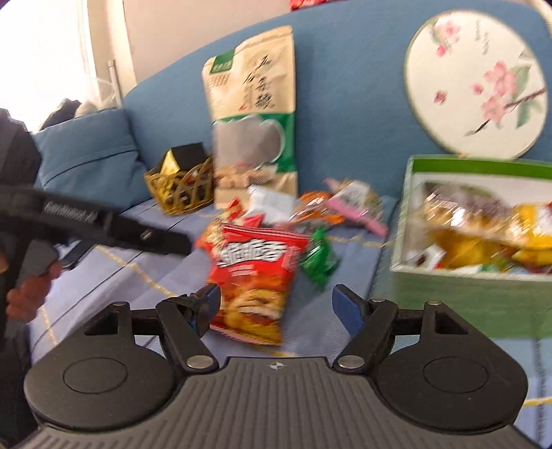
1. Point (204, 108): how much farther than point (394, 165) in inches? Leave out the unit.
5.8
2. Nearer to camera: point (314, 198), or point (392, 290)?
point (392, 290)
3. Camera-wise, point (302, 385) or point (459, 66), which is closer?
point (302, 385)
